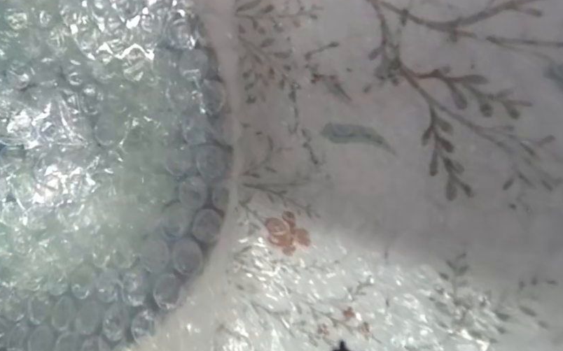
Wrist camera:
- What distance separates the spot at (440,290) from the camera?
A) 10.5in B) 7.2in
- B
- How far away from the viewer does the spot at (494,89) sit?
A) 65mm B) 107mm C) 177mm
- C
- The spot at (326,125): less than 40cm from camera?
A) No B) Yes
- B
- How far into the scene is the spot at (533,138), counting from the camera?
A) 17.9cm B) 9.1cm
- A
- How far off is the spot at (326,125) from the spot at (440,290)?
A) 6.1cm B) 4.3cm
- A
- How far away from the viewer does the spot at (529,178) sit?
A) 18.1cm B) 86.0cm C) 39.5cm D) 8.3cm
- A
